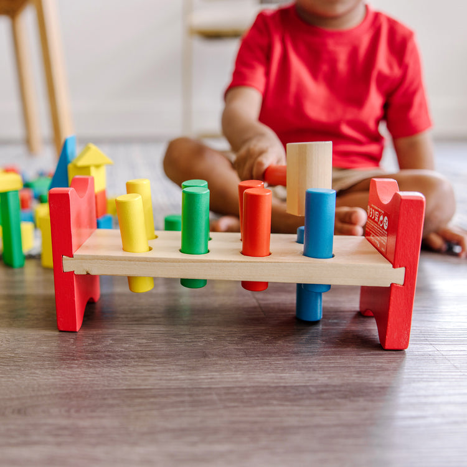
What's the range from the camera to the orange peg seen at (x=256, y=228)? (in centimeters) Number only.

49.8

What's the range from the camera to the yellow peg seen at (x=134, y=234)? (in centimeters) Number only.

50.3

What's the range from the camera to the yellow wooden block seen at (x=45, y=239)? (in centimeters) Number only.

66.3

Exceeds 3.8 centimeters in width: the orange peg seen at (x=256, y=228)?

No.

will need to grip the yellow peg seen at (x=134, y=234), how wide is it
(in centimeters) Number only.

1.7

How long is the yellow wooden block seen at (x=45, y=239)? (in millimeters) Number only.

52

